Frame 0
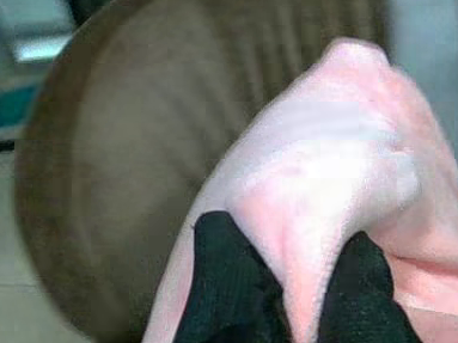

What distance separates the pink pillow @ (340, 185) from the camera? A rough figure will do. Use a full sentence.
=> From where the picture was taken, the pink pillow @ (340, 185) is about 0.07 metres away.
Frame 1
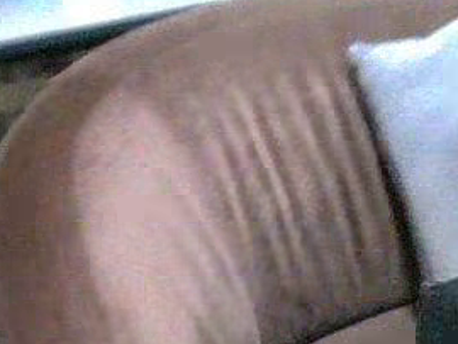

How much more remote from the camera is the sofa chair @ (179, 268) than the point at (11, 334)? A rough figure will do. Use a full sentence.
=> The camera's distance to the sofa chair @ (179, 268) is greater than its distance to the point at (11, 334) by 0.13 metres.
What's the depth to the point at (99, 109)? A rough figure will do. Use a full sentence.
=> Along the camera's viewing axis, the point at (99, 109) is 0.64 metres out.
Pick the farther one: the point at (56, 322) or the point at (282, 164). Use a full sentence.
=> Of the point at (56, 322) and the point at (282, 164), the more distant from the viewpoint is the point at (282, 164).
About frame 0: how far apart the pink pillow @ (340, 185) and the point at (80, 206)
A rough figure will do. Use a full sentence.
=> The distance of the pink pillow @ (340, 185) from the point at (80, 206) is about 0.45 metres.
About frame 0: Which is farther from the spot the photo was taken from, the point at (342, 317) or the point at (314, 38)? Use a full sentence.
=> Between the point at (342, 317) and the point at (314, 38), the object deeper in the scene is the point at (314, 38).
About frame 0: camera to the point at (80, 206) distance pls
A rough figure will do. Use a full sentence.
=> In camera coordinates, the point at (80, 206) has a depth of 0.49 metres.
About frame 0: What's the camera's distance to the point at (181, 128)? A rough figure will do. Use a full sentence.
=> The distance from the camera to the point at (181, 128) comes out to 0.58 metres.
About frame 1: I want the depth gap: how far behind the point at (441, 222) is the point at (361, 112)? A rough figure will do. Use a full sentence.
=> Behind the point at (441, 222), at a greater camera distance, sits the point at (361, 112), by 0.12 metres.
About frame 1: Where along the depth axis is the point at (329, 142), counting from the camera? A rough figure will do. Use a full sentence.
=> The point at (329, 142) sits 0.77 metres from the camera.
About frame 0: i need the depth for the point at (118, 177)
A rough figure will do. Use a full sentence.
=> Looking through the camera, the point at (118, 177) is about 0.52 metres away.
